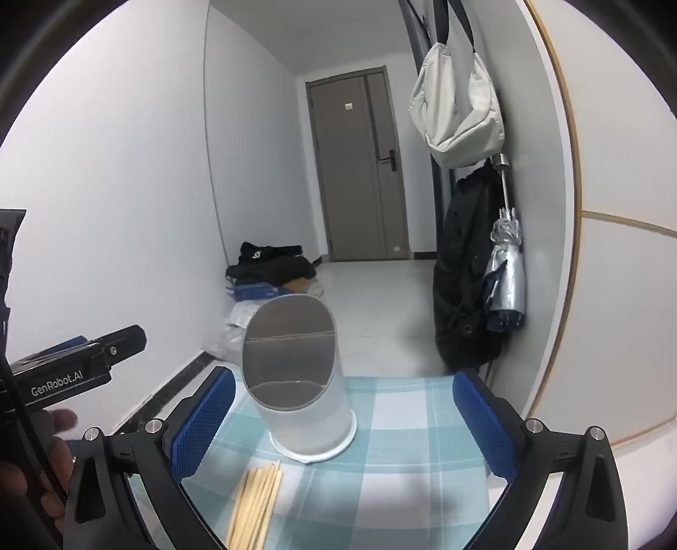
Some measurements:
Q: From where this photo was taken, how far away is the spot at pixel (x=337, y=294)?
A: around 1.90 metres
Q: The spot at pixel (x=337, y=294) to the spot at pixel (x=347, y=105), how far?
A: around 1.87 metres
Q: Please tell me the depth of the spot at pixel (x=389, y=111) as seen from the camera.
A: around 2.01 metres
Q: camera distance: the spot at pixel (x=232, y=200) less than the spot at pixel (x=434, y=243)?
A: yes
